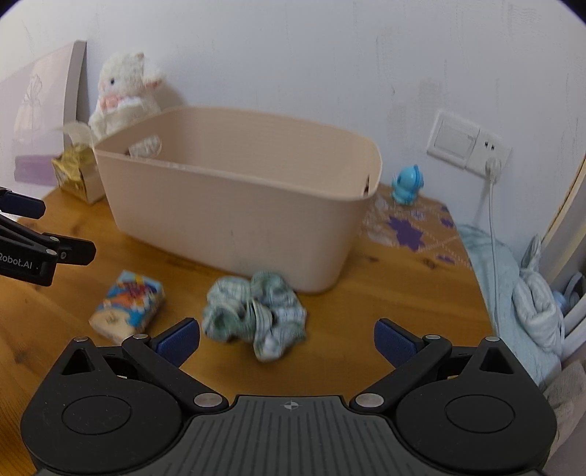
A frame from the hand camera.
measured depth of the surface at x=97, y=262 - 26.0cm
the surface at x=285, y=25 depth from viewpoint - 33.6cm
the surface at x=474, y=207 to the surface at x=97, y=262 straight line - 65.6cm
the surface at x=389, y=452 camera depth - 4.0cm
viewer distance to the surface at x=320, y=210 - 18.8cm
